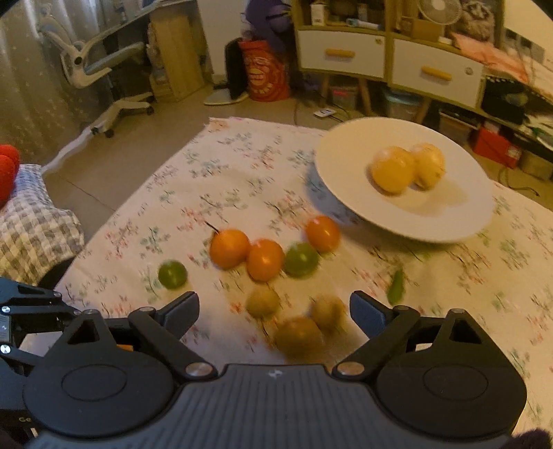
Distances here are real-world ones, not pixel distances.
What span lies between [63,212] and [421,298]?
521 millimetres

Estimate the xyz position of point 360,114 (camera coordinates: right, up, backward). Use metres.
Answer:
(0.385, 0.538, -1.018)

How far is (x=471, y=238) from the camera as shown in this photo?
21.4cm

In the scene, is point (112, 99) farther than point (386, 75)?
Yes

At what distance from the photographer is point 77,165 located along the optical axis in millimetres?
1212

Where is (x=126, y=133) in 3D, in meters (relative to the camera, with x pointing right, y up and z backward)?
(-0.914, 0.629, -1.315)

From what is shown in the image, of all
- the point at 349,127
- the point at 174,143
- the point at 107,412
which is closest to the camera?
the point at 107,412

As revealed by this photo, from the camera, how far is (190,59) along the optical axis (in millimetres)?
1385

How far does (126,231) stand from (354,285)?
0.876 ft

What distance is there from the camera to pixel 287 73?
1122 millimetres

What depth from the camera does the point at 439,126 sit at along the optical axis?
0.870 m

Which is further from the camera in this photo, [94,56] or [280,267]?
[94,56]

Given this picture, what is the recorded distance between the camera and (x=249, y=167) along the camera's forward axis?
1.042 ft

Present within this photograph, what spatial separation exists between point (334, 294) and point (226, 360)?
0.105 m

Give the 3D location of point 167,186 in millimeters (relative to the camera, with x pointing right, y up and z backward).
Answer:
(-145, 66, -324)

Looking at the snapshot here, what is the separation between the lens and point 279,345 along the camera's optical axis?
0.590 feet

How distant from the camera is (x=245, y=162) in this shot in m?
0.325

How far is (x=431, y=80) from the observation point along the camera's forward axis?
0.703m

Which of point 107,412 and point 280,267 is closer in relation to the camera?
point 107,412

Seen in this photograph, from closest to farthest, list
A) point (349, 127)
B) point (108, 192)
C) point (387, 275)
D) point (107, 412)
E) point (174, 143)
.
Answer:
point (107, 412), point (387, 275), point (349, 127), point (108, 192), point (174, 143)

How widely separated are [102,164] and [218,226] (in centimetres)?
127.1

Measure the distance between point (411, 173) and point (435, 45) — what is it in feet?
2.710

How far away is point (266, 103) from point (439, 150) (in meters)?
1.145
